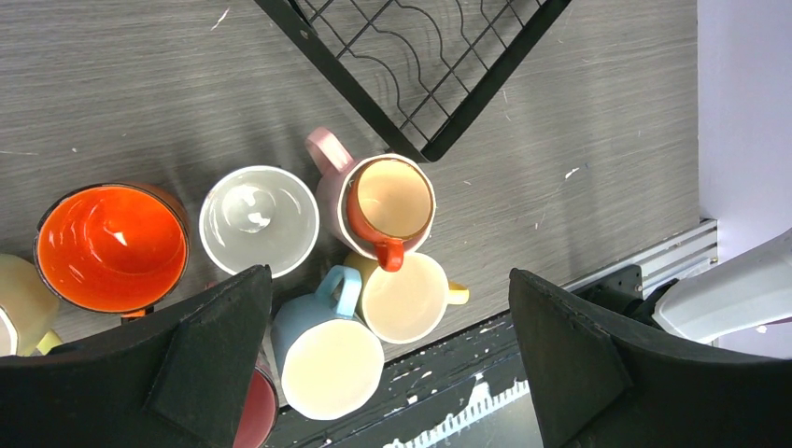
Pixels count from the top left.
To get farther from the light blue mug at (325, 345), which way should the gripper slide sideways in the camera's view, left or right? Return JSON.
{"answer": "right"}
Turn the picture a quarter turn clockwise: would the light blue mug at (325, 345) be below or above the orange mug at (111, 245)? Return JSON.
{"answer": "below"}
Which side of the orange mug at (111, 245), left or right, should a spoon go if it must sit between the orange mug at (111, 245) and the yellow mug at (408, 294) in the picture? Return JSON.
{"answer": "right"}
